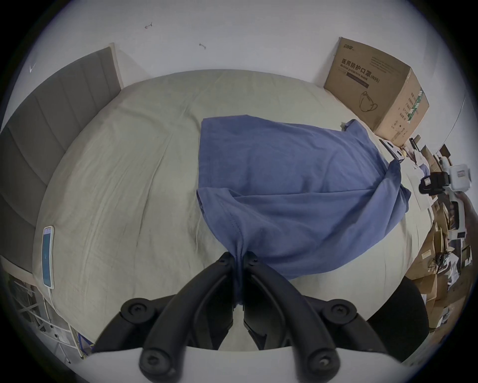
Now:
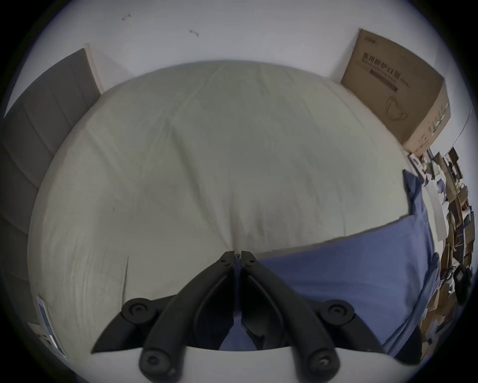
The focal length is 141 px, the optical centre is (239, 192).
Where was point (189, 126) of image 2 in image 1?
[203, 106]
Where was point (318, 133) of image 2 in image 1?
[280, 111]
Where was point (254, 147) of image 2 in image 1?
[238, 115]
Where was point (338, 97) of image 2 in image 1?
[312, 94]
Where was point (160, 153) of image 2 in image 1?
[188, 116]
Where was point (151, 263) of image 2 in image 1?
[181, 153]
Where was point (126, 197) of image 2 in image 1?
[168, 132]
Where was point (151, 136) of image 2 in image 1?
[181, 109]
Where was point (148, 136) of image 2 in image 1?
[178, 110]
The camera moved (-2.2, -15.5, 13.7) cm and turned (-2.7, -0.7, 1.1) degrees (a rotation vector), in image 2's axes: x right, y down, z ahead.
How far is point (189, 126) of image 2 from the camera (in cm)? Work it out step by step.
Match in image 1: (203, 106)
Lens distortion: too large to triangulate
Depth by eye ≈ 20.5 cm
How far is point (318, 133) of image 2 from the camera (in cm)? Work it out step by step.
Match in image 1: (280, 111)
Lens distortion: too large to triangulate
Depth by eye ≈ 22.4 cm
